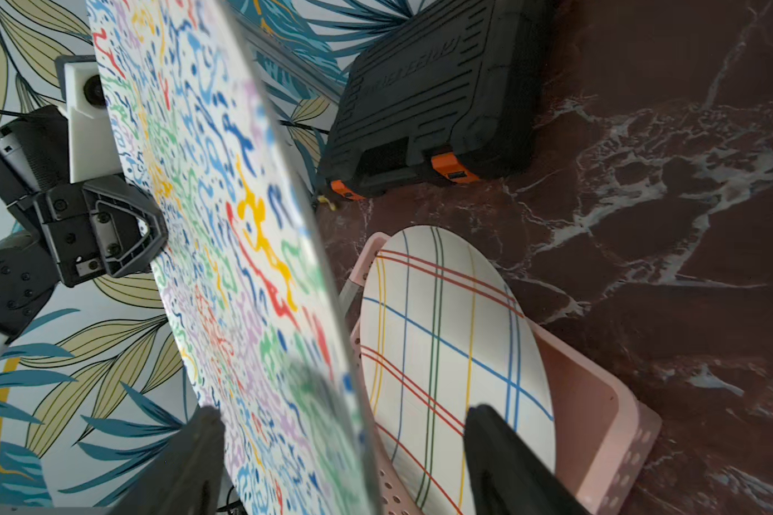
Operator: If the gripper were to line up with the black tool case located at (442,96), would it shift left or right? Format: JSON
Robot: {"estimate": "right"}
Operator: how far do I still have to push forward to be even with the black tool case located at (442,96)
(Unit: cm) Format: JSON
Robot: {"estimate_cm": 40.7}
